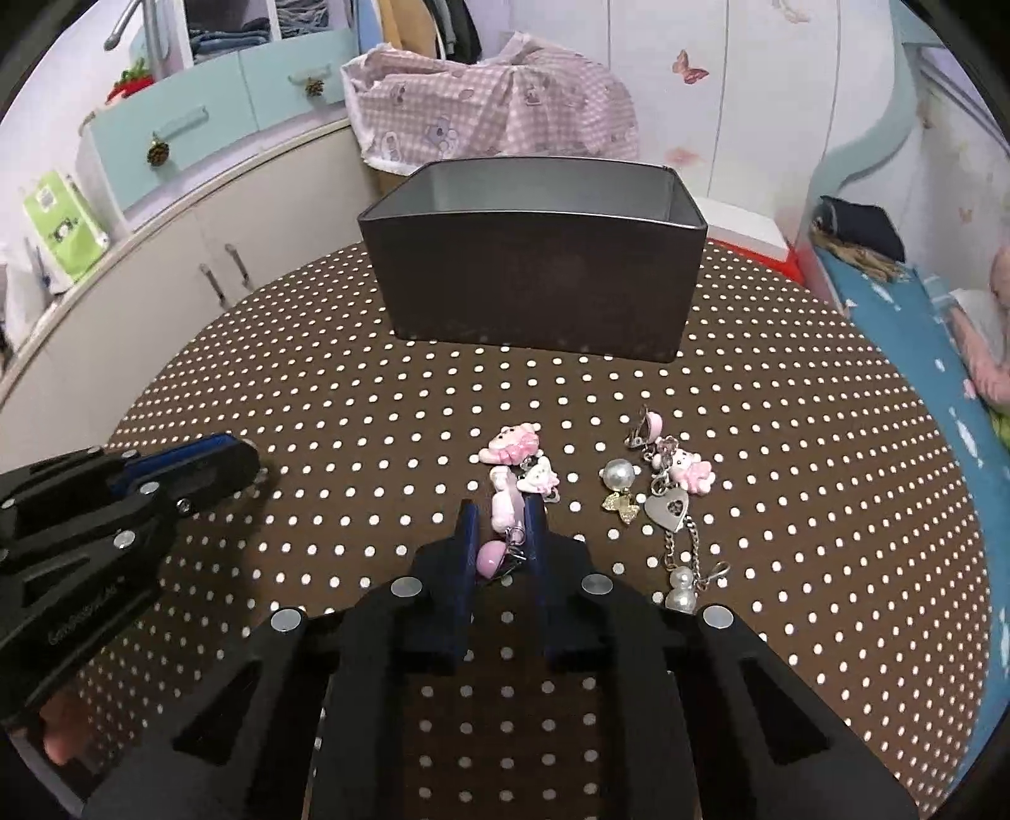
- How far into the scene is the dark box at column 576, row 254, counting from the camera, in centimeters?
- Maybe 13.8 cm.
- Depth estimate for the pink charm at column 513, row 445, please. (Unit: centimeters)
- 13.8 cm or so.
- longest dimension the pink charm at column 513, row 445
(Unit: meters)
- Somewhere around 0.023 m.
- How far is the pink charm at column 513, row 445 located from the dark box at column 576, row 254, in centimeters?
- It comes to 7.6 cm.
